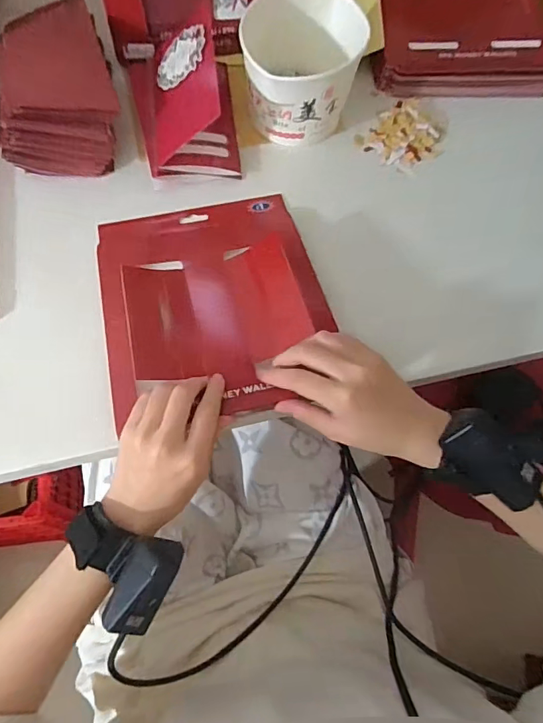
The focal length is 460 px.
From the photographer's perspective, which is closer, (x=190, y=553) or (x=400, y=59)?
(x=190, y=553)

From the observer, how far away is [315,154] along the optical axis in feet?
1.773

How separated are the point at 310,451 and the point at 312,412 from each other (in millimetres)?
118

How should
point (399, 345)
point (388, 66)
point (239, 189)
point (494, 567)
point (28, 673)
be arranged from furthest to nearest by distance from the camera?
point (494, 567)
point (388, 66)
point (239, 189)
point (399, 345)
point (28, 673)

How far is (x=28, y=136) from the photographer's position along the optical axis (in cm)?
46.0

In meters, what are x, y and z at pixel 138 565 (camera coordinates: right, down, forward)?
(-0.090, 0.138, 0.301)

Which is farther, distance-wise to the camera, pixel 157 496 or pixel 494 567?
pixel 494 567

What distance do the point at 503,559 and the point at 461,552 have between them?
0.084 meters

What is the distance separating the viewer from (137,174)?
50.8cm

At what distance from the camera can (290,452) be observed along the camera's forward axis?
45.5 centimetres

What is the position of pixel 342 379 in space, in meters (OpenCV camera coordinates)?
(0.051, 0.014, 0.335)

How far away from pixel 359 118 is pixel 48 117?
1.112ft

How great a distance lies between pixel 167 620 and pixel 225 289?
324 mm

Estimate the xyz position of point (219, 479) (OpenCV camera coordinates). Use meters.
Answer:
(-0.058, 0.131, 0.502)

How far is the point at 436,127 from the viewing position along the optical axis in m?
0.550

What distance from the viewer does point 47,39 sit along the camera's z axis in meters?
0.498

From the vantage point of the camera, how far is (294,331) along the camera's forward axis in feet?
1.313

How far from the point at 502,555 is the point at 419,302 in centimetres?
42.1

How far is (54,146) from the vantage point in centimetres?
47.0

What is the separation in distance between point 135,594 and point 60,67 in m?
0.502

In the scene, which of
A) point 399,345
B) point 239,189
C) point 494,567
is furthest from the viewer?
point 494,567

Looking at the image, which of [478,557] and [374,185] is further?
[478,557]

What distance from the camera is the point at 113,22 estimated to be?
540mm
